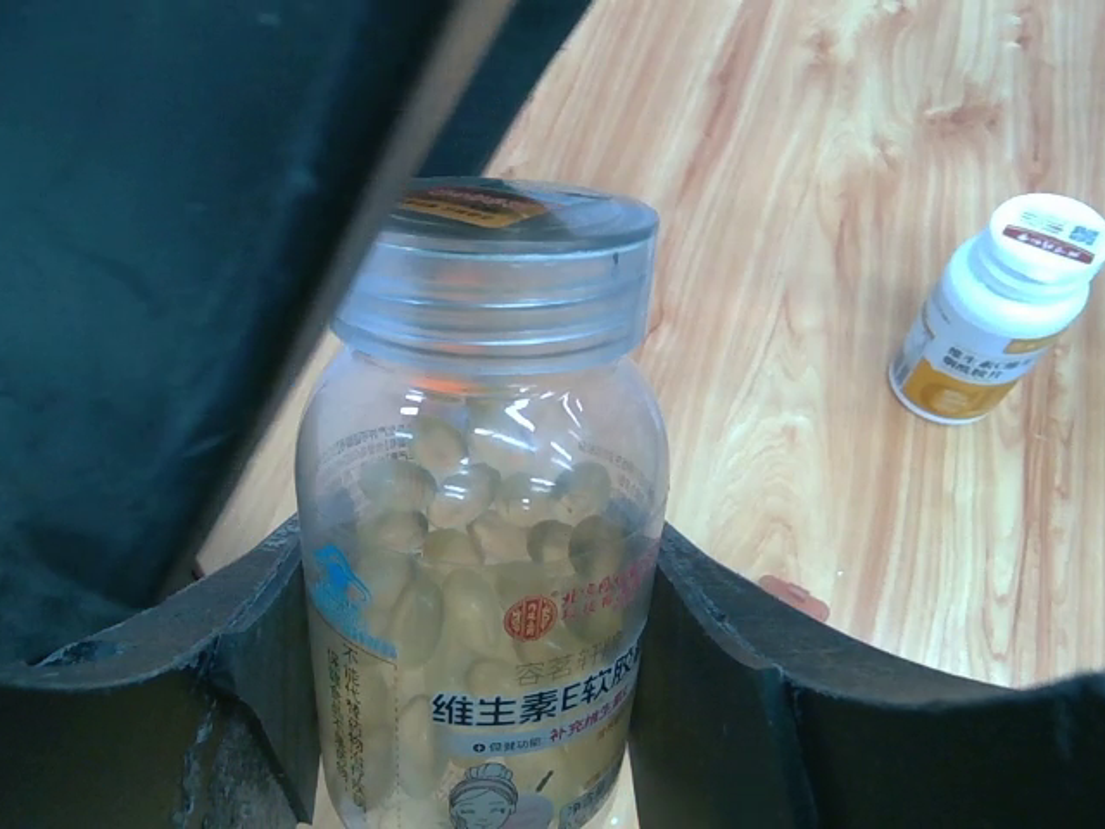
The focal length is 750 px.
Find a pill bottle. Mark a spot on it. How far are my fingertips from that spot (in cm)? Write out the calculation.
Where the fingertips would meet: at (481, 509), depth ≈ 14.9 cm
Pill bottle: at (1010, 294), depth ≈ 28.0 cm
Forward = object depth − fingertip depth = 28.0 − 14.9 = 13.1 cm
Right of the fingertips ≈ 20.0 cm
Down from the fingertips ≈ -6.6 cm
Total distance = √(forward² + right² + down²) = √(13.1² + 20.0² + (-6.6)²) = 24.8 cm
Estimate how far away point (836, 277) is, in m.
0.403
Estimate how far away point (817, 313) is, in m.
0.394
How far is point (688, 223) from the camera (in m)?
0.436
